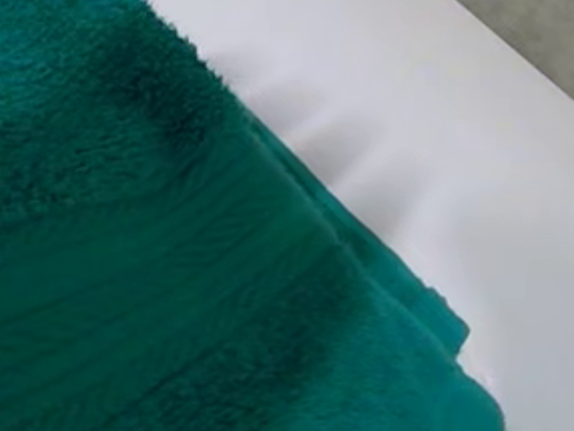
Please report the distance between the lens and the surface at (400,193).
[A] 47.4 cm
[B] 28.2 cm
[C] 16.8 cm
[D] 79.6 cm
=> B
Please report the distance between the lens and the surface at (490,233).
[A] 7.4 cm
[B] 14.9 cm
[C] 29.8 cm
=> C
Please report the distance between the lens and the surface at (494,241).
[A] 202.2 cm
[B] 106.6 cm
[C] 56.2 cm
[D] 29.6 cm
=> D
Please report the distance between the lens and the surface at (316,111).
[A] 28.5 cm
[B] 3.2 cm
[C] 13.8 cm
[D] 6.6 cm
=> A
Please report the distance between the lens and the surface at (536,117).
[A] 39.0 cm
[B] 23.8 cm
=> A
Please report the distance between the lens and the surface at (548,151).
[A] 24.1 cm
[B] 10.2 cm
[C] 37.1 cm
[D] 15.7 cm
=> C
